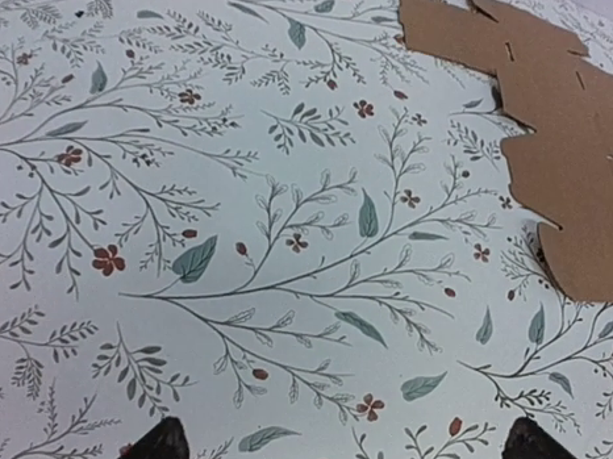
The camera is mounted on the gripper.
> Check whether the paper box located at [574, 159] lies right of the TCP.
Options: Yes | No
Yes
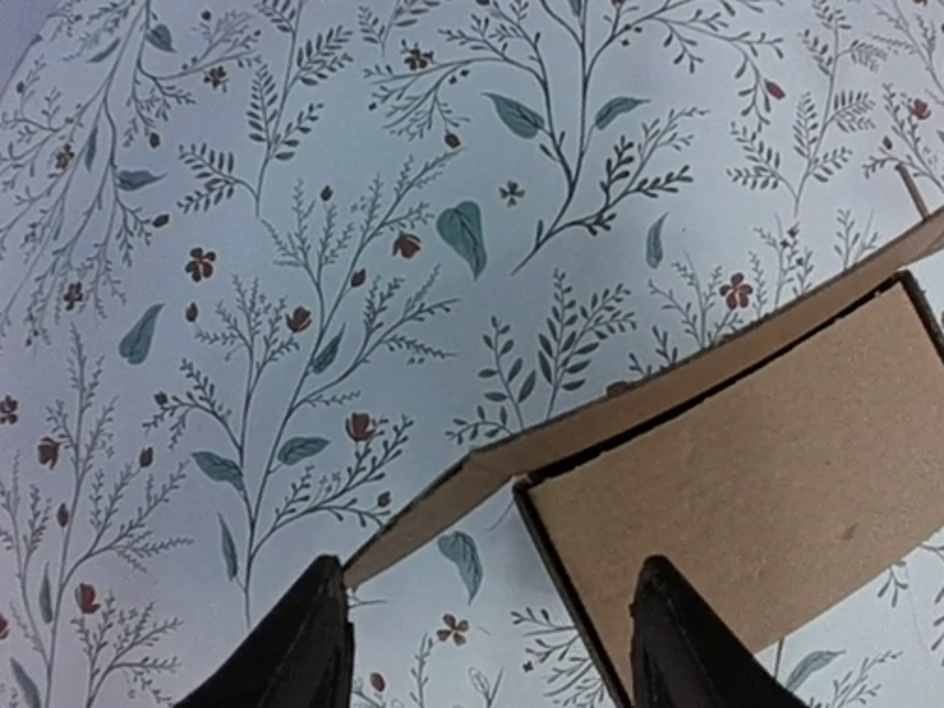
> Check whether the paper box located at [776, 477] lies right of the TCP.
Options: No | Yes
Yes
